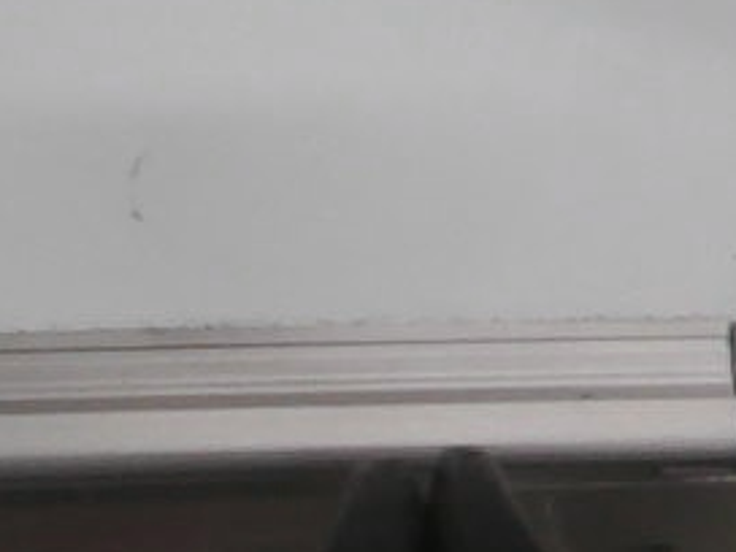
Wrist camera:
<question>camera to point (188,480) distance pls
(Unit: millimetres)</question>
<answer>234 millimetres.</answer>
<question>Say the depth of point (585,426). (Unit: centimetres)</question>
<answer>21.4 centimetres.</answer>
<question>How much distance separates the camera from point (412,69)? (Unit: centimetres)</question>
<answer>21.3 centimetres.</answer>
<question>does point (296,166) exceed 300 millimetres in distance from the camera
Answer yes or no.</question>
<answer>No.</answer>
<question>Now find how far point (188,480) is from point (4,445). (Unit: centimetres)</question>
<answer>3.3 centimetres.</answer>
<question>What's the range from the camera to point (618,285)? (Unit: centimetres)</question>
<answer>21.1 centimetres.</answer>
